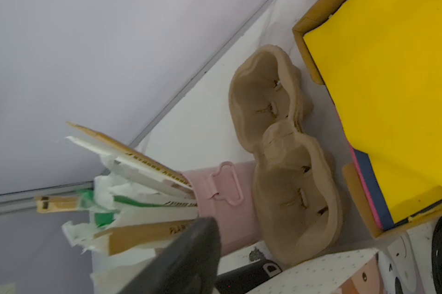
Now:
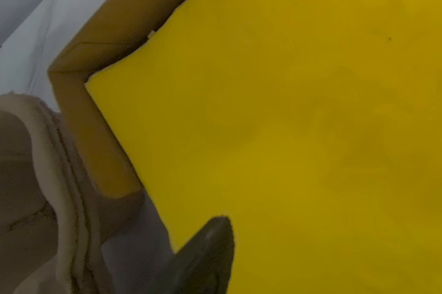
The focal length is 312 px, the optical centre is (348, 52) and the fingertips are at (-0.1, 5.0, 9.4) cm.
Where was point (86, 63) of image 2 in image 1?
[304, 28]
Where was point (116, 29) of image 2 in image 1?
[318, 13]
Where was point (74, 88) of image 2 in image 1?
[299, 38]
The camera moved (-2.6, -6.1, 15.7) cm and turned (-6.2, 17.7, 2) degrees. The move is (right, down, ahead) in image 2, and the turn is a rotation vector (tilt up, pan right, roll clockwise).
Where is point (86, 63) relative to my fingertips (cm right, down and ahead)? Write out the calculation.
Match in image 1: (304, 28)
Lens distortion: small
Corrected for the turn = (304, 28) rotated by (6.2, -17.7, -2) degrees = (194, -7)
Shift in x = 194 − 86 = 108 px
Pixels from centre = 194 − 348 = -154 px
Depth = (focal length × move right − pixels from centre × move ahead) ÷ shift = (312 × (-2.6) − (-154) × 15.7) ÷ 108 = (-811.2 − (-2417.8)) ÷ 108 = 1606.6 ÷ 108 = 14.9 cm
Right of the camera = (x − centre x) × depth ÷ focal length = (86 − 348) × 14.9 ÷ 312 = -12.5 cm
Down from the camera = (y − centre y) × depth ÷ focal length = (63 − 52) × 14.9 ÷ 312 = 0.5 cm
From the fingertips = (right, down, depth) − fingertips = (-12.5, 0.5, 14.9) − (-0.1, 5.0, 9.4) = (-12.4, -4.5, 5.5) cm
Between the fingers? no
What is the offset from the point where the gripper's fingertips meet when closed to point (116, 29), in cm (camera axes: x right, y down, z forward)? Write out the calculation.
Match in image 1: (318, 13)
Lens distortion: small
Corrected for the turn = (318, 13) rotated by (6.2, -17.7, -2) degrees = (210, -24)
Shift in x = 210 − 116 = 94 px
Pixels from centre = 210 − 348 = -138 px
Depth = (focal length × move right − pixels from centre × move ahead) ÷ shift = (312 × (-2.6) − (-138) × 15.7) ÷ 94 = (-811.2 − (-2166.6)) ÷ 94 = 1355.4 ÷ 94 = 14.4 cm
Right of the camera = (x − centre x) × depth ÷ focal length = (116 − 348) × 14.4 ÷ 312 = -10.7 cm
Down from the camera = (y − centre y) × depth ÷ focal length = (29 − 52) × 14.4 ÷ 312 = -1.1 cm
From the fingertips = (right, down, depth) − fingertips = (-10.7, -1.1, 14.4) − (-0.1, 5.0, 9.4) = (-10.6, -6.1, 5.0) cm
Between the fingers? no
